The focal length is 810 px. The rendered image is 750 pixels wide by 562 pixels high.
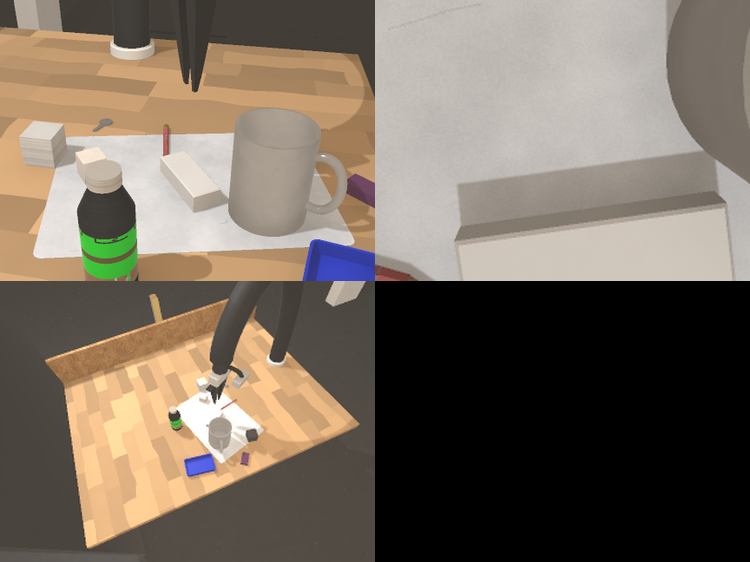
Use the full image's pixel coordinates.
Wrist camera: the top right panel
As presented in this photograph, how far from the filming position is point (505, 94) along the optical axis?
0.29 m

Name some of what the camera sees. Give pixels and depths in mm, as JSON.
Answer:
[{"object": "block", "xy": [595, 266], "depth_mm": 270}]

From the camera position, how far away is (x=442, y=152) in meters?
0.29

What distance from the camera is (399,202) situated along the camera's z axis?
0.29 meters

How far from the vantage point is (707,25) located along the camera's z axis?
0.723 feet

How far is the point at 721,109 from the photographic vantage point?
0.663ft

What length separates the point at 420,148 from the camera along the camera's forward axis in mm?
288

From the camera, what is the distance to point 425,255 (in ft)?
0.96
